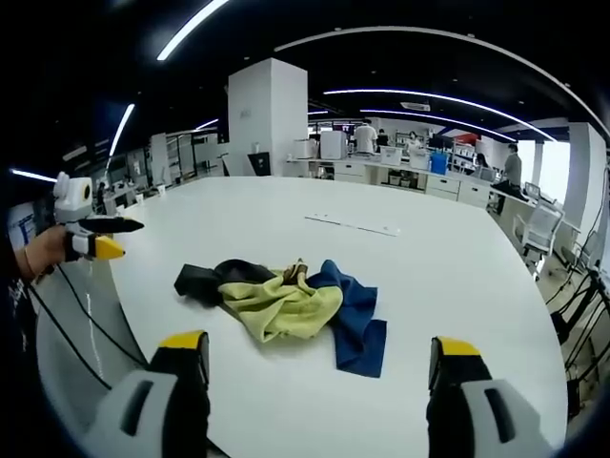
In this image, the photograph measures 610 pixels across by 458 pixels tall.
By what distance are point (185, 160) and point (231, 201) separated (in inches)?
246.22

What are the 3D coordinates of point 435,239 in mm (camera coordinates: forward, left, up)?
(505, -344, 15)

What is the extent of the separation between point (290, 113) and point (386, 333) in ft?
11.313

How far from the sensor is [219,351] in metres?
0.224

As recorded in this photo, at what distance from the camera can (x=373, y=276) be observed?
0.373 metres

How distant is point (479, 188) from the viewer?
1661mm

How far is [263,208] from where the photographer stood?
753 mm

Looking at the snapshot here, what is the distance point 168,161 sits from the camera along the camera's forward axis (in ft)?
15.318

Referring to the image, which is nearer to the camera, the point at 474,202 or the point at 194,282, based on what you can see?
the point at 194,282

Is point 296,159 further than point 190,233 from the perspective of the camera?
Yes

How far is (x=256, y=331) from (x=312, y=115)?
7130 mm

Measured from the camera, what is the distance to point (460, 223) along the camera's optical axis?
611 millimetres

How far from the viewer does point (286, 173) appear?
308.7 cm

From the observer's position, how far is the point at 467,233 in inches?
21.33

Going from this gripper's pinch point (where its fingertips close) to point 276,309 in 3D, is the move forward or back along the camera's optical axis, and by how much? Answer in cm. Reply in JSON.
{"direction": "forward", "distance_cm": 11.4}

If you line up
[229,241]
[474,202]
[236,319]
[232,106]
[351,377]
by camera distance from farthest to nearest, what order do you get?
[232,106], [474,202], [229,241], [236,319], [351,377]

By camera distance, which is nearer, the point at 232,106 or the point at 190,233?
the point at 190,233

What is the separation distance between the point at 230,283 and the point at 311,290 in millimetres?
135

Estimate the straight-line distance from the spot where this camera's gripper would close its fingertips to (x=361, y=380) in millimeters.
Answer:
132

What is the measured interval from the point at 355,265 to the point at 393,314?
0.144 m

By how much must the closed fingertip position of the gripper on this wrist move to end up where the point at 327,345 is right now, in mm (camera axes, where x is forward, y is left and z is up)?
(114, -4, -79)

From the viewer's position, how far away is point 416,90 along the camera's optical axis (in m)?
3.302

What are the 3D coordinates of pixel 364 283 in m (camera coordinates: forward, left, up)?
(0.354, -0.090, -0.073)

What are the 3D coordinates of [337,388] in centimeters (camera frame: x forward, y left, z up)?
(18.6, -2.6, -16.6)

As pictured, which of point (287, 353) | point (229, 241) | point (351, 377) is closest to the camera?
point (351, 377)

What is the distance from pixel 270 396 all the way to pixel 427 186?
239.6 cm

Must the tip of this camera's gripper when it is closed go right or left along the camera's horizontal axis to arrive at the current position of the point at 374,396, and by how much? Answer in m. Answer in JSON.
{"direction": "right", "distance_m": 0.055}
